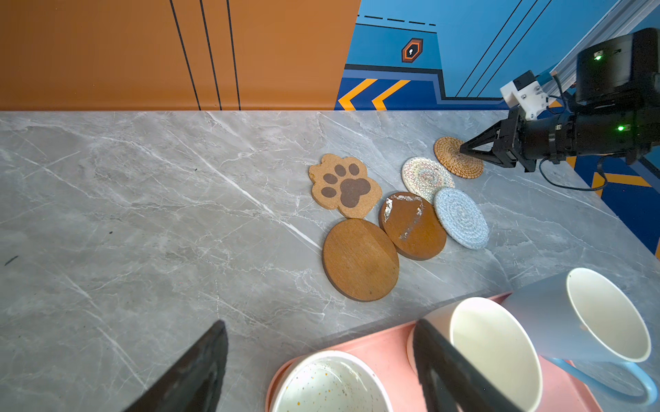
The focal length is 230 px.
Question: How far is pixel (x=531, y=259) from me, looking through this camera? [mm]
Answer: 387 mm.

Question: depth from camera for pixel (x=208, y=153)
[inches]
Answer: 14.7 in.

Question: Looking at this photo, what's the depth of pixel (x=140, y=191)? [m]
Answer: 0.318 m.

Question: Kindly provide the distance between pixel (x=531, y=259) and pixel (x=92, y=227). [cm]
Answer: 64.4 cm.

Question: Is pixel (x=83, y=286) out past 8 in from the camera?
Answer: Yes.

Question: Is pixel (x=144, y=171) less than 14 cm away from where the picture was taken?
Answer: No.

